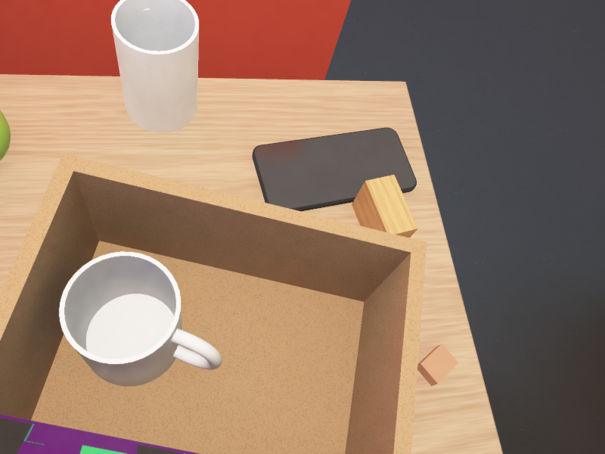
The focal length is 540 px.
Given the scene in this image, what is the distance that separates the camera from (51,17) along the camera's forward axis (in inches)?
30.65

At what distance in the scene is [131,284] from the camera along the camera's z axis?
16.92 inches

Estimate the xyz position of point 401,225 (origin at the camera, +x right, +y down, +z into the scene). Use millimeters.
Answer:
(88, -1, 480)

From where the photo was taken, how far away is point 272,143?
539 mm

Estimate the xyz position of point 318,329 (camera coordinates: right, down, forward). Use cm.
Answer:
(1.4, 8.9, 47.1)

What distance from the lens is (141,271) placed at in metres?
0.402

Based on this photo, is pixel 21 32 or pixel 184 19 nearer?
pixel 184 19

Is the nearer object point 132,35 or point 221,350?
point 221,350

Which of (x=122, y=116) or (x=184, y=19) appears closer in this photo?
(x=184, y=19)

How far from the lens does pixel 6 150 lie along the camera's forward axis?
1.530 ft

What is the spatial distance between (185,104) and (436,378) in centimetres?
33.3

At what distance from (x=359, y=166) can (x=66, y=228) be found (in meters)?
0.284

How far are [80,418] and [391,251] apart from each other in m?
0.263

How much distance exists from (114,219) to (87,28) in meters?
0.508

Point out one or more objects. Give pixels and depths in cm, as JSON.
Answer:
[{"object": "phone", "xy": [330, 168], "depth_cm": 53.7}, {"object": "mug", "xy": [157, 74], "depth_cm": 45.4}, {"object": "block", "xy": [384, 207], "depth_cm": 48.4}]

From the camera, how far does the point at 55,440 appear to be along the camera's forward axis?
10.68 inches

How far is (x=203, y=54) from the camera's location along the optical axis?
2.908 ft

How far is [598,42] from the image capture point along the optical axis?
2.006m
